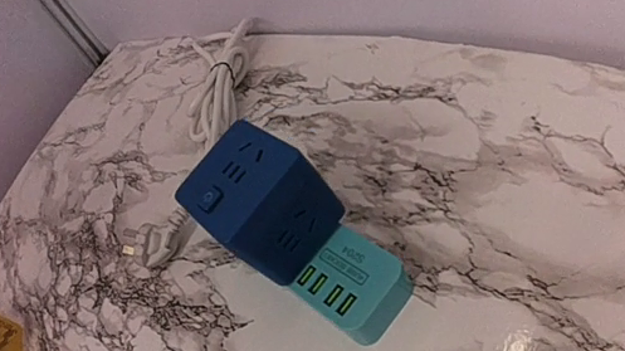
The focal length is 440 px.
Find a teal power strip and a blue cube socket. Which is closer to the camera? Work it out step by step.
Teal power strip: at (352, 282), depth ≈ 23.2 cm
Blue cube socket: at (255, 191), depth ≈ 20.4 cm
Comparison: 20.4 < 23.2
Answer: blue cube socket
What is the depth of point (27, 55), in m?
0.544
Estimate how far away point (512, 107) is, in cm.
29.9
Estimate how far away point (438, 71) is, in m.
0.341
